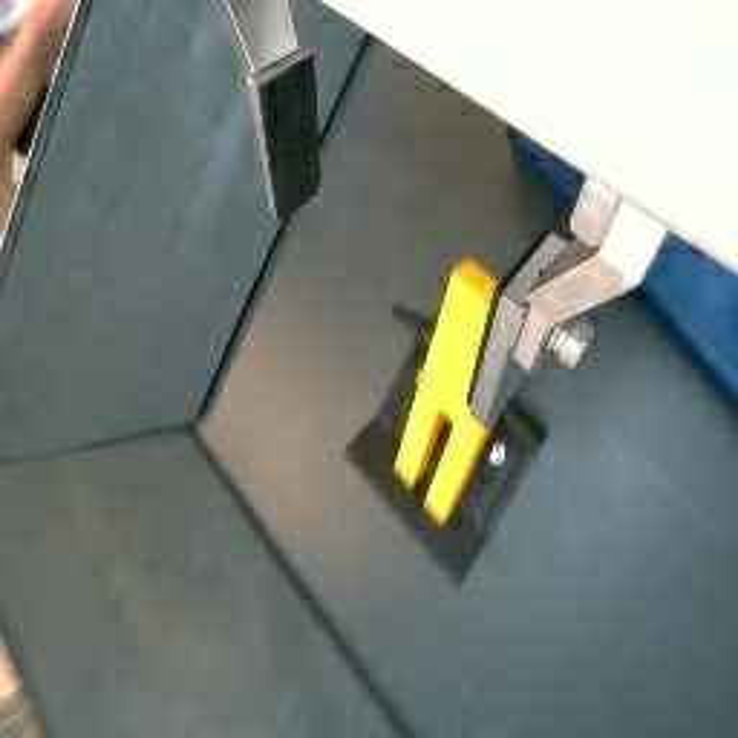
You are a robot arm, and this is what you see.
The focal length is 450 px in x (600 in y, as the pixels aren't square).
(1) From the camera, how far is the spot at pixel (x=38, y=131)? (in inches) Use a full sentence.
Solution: The z-distance from the camera to the spot at pixel (x=38, y=131) is 15.3 in.
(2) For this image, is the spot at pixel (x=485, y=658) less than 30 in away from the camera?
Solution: yes
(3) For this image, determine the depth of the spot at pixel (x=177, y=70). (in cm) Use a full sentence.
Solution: Measured from the camera, the spot at pixel (x=177, y=70) is 39.5 cm away.
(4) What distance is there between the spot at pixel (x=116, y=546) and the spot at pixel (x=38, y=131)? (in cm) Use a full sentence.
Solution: The spot at pixel (x=116, y=546) and the spot at pixel (x=38, y=131) are 29.1 cm apart.
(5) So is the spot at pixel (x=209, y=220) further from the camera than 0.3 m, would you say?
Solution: yes
